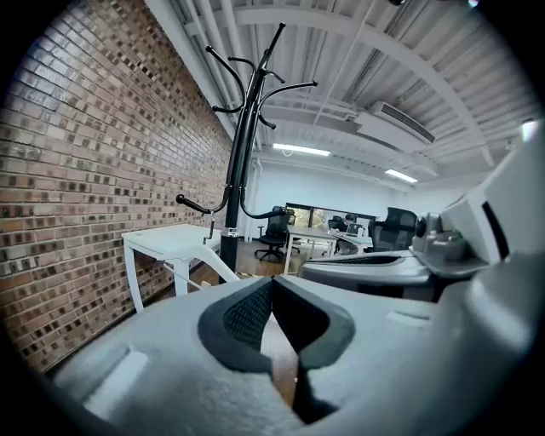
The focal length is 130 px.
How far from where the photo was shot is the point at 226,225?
12.88 inches

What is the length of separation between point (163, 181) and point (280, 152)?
283.0 centimetres

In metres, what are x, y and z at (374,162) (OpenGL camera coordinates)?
(3.094, 1.599, -3.145)

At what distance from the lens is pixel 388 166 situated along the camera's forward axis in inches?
119.56

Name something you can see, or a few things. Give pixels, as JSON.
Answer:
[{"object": "white hanger", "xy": [197, 255]}]

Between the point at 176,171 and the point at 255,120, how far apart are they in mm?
1227

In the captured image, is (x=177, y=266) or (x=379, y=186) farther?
(x=379, y=186)

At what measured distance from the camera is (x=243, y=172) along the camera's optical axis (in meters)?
0.33

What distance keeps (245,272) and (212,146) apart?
2.02m

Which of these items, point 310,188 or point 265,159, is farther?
point 310,188

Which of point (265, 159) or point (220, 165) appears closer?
point (220, 165)

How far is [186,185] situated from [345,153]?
390.5 cm

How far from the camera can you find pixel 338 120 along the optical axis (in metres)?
1.87

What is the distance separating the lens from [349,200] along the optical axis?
3.82 meters

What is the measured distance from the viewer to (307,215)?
4087 mm

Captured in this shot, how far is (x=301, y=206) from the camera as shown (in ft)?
13.05

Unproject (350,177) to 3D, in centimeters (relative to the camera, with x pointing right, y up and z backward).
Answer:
(257.0, 122.8, -377.0)

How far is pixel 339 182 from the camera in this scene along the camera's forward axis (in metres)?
3.79
